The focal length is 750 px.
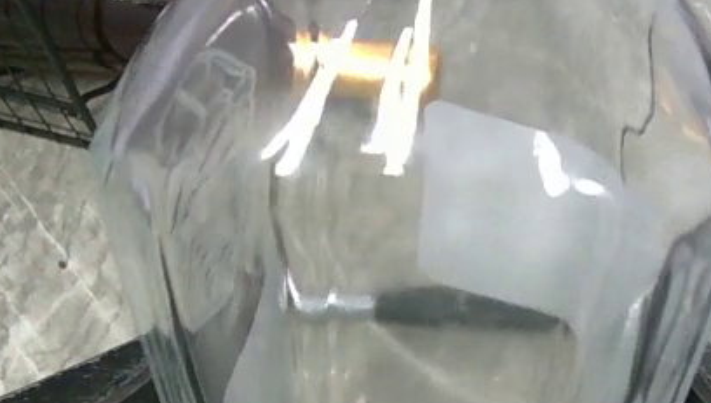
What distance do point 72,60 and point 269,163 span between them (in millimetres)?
270

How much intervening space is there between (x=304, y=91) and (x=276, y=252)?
1.7 cm

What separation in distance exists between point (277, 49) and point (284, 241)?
21mm

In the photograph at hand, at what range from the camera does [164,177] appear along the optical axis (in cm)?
8.4

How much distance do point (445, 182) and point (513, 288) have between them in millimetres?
13

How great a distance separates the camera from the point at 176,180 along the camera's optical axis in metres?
0.083

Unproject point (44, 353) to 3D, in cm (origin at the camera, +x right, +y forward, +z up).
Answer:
(-10.8, 28.3, -5.4)

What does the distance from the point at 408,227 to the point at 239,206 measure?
0.057 feet

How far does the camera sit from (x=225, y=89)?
0.083 m

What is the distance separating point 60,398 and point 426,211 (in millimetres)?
52

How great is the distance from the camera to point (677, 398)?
87 millimetres

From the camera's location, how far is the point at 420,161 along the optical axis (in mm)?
77

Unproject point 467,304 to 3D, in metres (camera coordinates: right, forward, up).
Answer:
(0.012, 0.077, -0.011)

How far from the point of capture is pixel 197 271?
0.271ft

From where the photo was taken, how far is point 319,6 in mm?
83

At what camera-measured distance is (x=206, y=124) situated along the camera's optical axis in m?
0.083

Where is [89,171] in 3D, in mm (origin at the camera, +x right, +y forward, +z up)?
(-107, 327, 12)

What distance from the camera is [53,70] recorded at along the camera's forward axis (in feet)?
1.073
